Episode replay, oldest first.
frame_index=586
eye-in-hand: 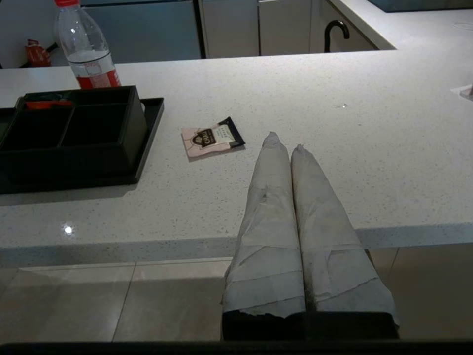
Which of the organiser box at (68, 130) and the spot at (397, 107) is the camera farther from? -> spot at (397, 107)
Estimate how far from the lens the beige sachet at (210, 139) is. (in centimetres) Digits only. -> 52.1
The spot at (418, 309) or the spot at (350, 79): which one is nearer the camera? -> spot at (350, 79)
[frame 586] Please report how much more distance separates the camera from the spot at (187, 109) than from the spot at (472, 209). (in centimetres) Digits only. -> 24.8
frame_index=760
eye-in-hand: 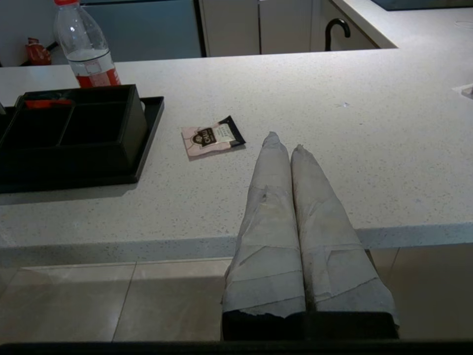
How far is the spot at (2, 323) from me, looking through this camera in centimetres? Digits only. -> 131.8
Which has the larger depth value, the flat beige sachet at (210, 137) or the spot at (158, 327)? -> spot at (158, 327)
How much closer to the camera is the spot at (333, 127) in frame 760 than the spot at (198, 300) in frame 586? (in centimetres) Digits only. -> 78.5
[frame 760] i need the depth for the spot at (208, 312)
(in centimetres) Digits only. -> 126.7
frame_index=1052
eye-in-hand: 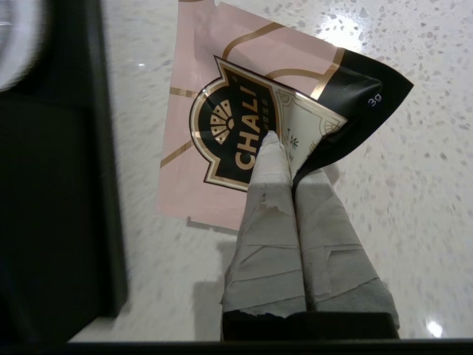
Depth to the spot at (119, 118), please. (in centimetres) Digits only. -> 19.5
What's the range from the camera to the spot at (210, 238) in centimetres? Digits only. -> 19.0
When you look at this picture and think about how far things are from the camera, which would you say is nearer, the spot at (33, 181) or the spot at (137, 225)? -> spot at (33, 181)
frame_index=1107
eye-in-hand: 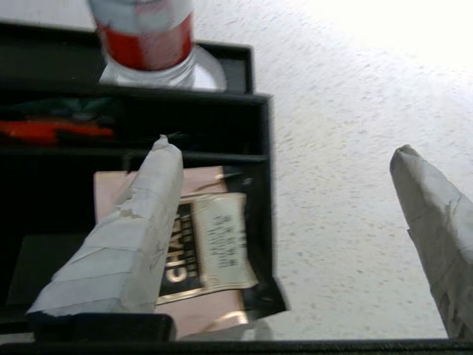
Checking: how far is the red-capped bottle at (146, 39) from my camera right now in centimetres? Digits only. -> 20.8
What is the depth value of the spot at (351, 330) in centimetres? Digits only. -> 23.3
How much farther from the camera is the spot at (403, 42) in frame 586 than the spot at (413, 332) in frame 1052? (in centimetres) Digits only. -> 68.8
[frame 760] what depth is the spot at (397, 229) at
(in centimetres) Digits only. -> 36.0
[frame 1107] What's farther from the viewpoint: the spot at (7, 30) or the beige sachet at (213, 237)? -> spot at (7, 30)
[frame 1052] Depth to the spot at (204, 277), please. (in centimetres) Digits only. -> 19.4
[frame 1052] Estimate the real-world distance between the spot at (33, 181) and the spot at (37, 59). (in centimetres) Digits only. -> 8.9
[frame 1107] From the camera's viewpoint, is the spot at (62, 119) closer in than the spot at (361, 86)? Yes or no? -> yes
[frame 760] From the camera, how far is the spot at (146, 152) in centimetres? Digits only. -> 49.1
